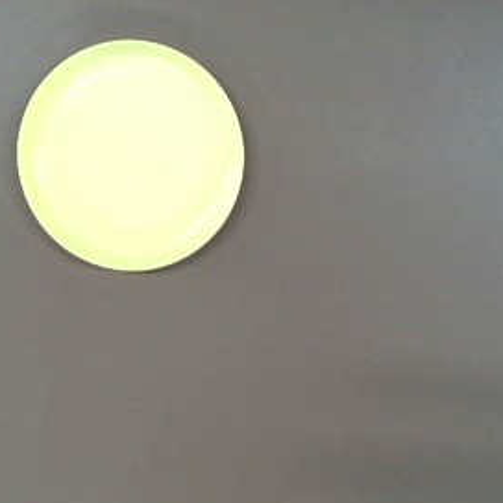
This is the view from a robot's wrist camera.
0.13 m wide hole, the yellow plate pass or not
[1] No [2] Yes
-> [1]
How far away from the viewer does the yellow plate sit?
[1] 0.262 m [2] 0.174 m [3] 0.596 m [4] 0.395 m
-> [3]
